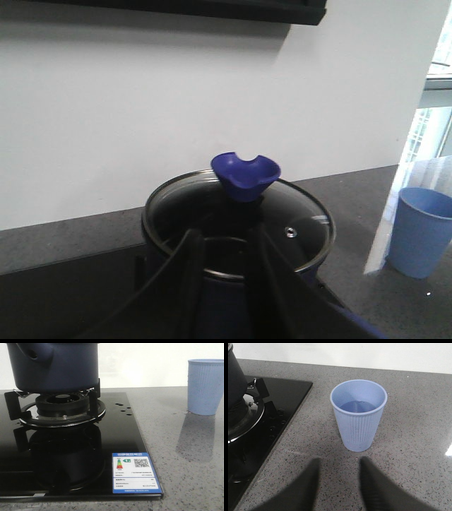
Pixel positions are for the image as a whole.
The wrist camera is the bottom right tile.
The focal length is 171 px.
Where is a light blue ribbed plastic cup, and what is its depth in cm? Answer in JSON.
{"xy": [358, 415], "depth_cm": 21.9}
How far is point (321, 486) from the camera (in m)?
0.27
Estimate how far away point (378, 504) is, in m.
0.11
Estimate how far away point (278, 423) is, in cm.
36.1
